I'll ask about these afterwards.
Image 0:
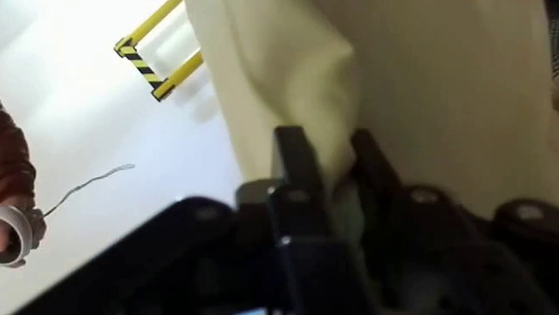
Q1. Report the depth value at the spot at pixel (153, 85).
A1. 2.492 m.

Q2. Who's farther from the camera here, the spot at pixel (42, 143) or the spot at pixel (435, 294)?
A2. The spot at pixel (42, 143).

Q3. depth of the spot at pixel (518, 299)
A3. 0.096 m.

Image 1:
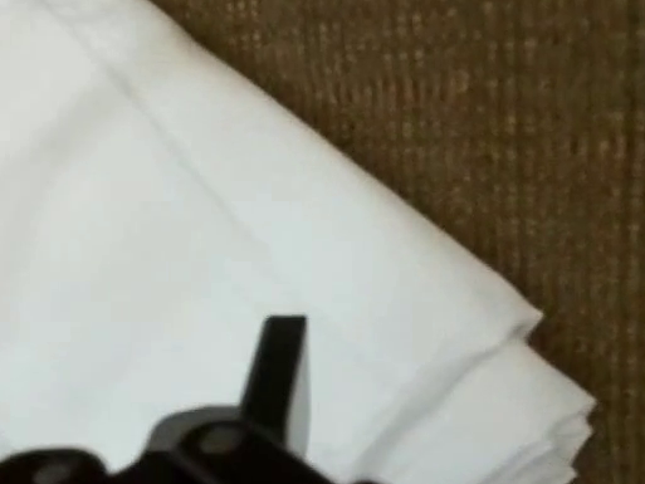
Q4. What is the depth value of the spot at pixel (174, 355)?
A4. 0.216 m.

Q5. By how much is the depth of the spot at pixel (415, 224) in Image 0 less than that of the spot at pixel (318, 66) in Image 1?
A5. 0.079 m.

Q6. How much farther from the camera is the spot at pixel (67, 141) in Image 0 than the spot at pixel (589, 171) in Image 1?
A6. 2.293 m.

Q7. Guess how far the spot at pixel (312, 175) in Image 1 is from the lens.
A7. 0.200 m.

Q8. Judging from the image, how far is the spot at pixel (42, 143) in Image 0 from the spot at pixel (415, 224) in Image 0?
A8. 2.536 m.

